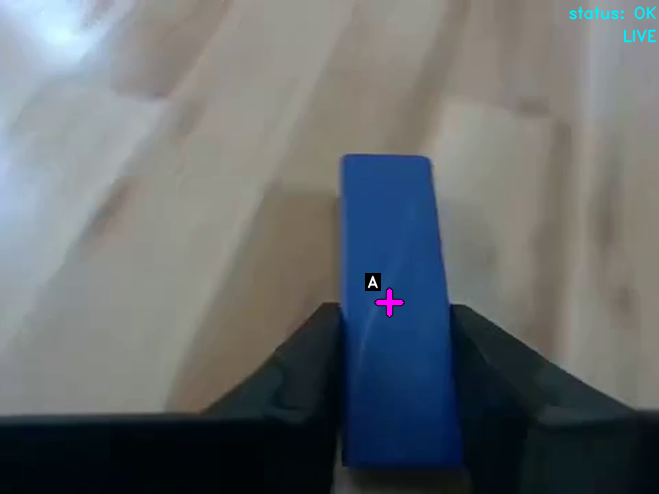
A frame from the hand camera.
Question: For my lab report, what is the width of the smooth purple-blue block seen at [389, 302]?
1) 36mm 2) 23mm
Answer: 2)

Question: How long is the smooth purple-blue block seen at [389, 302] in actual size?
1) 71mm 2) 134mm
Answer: 1)

